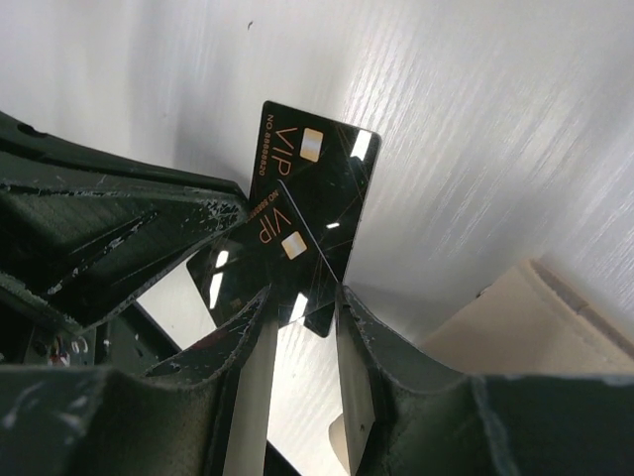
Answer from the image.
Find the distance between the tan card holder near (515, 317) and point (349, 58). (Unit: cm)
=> 9.5 cm
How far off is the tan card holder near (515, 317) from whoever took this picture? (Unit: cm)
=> 10.7 cm
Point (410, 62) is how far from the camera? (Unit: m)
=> 0.116 m
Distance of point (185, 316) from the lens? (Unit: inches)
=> 8.7 in
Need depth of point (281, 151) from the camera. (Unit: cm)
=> 15.3 cm
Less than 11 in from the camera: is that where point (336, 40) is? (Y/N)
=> Y
